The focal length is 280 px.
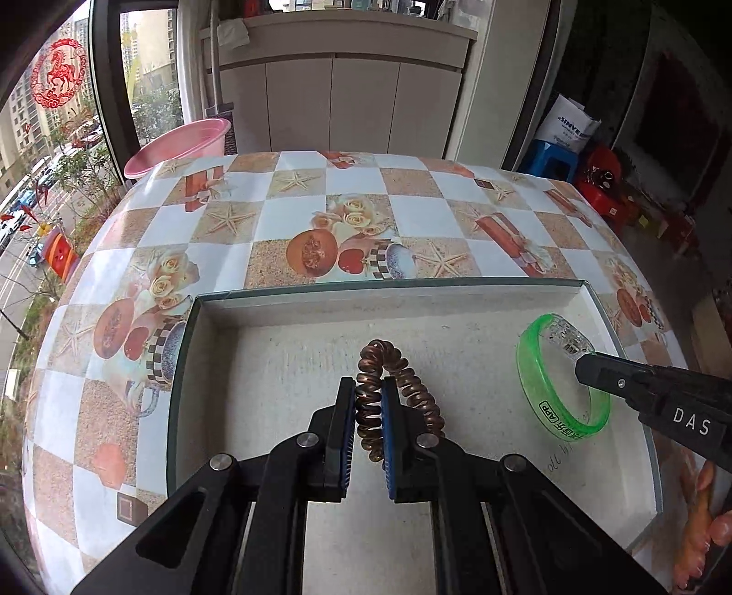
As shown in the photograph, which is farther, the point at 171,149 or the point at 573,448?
the point at 171,149

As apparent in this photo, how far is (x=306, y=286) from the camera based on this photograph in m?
0.155

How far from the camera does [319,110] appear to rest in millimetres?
1026

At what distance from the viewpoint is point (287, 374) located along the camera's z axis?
0.515 feet

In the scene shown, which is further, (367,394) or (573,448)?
(573,448)

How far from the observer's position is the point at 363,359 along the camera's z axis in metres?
0.134

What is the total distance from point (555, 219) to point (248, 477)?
401mm

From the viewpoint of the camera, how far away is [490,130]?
1020mm

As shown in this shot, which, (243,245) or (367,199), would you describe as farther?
(367,199)

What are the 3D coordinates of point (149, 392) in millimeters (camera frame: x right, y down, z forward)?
(-140, 50, 135)

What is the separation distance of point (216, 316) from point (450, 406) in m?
0.149

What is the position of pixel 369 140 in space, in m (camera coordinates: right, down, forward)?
(0.003, -0.841, 1.191)

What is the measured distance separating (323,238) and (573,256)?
10.80 inches

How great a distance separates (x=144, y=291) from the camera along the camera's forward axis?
17.3 centimetres

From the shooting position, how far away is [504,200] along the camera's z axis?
0.305m

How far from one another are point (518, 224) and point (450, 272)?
5.29 inches

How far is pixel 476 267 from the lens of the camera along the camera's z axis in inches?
8.95

